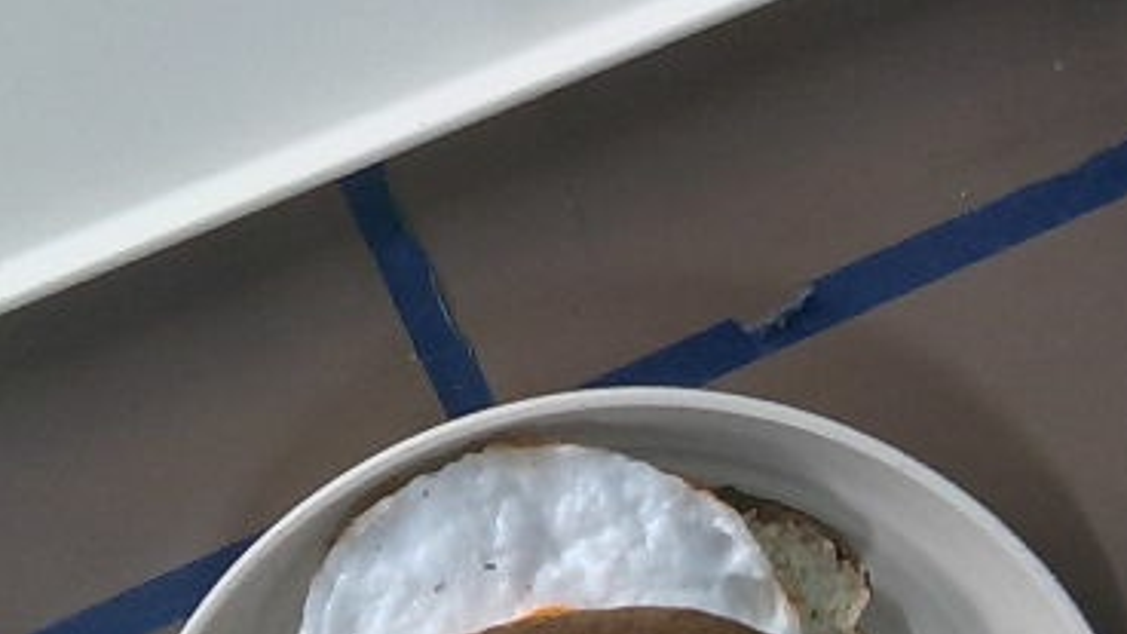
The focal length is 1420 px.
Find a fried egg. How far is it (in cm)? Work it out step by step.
Location: (516, 531)
Opposite edges: (308, 597), (750, 530)
Size in the image = sqrt((750 - 308)^2 + (597 - 530)^2) = 447 px
Real size: about 8.1 cm
Distance = focal length * real size / size in the image = 1420 * 8.1 / 447 = 25.7 cm
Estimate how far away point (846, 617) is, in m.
0.266
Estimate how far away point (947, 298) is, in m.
0.277
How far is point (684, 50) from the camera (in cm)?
26.8
